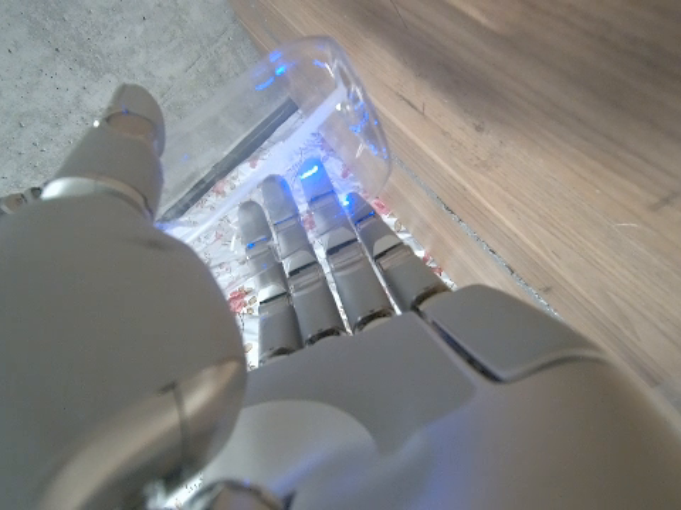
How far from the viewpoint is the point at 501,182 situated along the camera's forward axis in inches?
8.70

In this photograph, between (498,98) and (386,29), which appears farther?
(386,29)

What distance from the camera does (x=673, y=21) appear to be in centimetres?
9.4

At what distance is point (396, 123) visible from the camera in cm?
30.8

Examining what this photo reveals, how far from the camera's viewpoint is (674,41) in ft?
0.32

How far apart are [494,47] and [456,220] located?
20.8 cm

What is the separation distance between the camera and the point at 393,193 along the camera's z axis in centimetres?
50.4

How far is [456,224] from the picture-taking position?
1.163 ft

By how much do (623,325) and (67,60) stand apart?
2.860 ft

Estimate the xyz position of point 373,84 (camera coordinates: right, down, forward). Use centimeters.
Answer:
(2.9, -14.1, 29.2)

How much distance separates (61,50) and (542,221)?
0.81 meters

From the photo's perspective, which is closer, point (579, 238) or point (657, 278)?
point (657, 278)

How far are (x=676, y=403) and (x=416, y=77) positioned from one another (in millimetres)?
257

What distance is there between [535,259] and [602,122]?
13.9cm

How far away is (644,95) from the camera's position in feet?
0.37

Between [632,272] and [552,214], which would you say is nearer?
[632,272]

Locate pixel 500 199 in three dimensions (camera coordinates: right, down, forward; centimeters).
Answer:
(11.3, -3.6, 23.7)

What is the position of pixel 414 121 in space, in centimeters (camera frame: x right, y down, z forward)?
(6.1, -10.2, 27.1)

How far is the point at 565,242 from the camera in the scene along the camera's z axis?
0.20 m

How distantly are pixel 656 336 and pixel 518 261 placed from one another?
0.331 ft

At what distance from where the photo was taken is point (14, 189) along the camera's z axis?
656 millimetres

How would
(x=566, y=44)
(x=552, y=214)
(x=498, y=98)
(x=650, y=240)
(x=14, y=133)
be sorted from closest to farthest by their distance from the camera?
(x=566, y=44) → (x=650, y=240) → (x=498, y=98) → (x=552, y=214) → (x=14, y=133)

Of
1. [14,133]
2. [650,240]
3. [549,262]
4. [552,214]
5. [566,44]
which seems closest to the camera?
[566,44]
